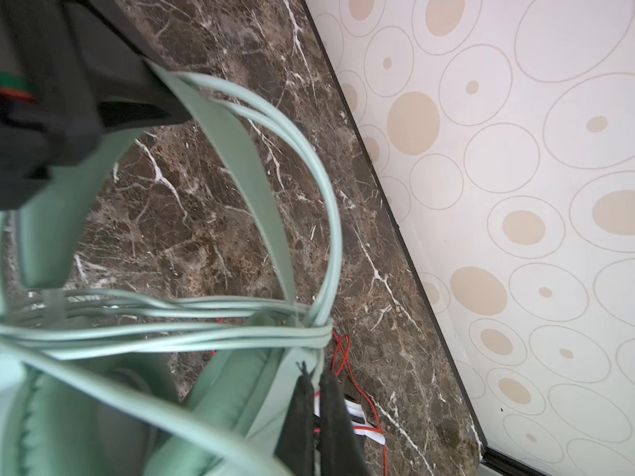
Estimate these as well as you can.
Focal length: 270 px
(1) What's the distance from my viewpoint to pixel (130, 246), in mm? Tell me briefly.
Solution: 320 millimetres or so.
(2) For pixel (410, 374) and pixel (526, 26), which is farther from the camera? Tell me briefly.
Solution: It's pixel (410, 374).
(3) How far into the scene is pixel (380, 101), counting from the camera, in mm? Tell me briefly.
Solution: I'd say 523 millimetres.
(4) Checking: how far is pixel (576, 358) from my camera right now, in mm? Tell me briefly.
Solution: Roughly 452 millimetres.
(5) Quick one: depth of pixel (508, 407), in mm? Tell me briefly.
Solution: That's 591 millimetres.
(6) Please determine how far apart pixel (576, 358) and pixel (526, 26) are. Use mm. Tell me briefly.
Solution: Straight line: 487 millimetres.
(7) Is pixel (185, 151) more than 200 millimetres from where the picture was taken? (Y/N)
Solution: Y
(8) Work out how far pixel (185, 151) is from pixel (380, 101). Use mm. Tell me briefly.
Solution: Straight line: 371 millimetres.
